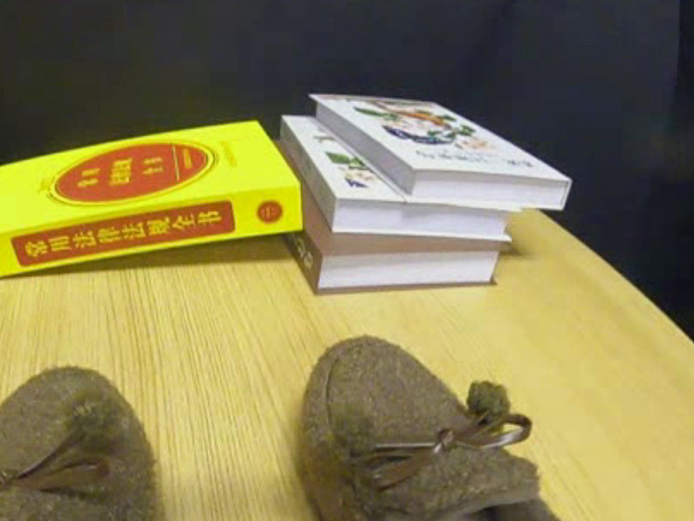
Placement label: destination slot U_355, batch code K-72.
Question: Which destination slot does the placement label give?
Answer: The label gives destination slot U_355.

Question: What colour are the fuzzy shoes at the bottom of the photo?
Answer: Greyish brown

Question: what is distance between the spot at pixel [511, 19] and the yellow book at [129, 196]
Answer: 61.4 cm

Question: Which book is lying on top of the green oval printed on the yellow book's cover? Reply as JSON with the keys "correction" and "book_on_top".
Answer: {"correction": "The oval on the yellow book's cover is red, not green.", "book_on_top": null}

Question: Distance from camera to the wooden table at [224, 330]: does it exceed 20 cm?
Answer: Yes

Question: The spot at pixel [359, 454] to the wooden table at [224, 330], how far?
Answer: 18.3 cm

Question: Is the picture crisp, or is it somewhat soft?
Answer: The picture is somewhat soft, with fine details a little blurred.

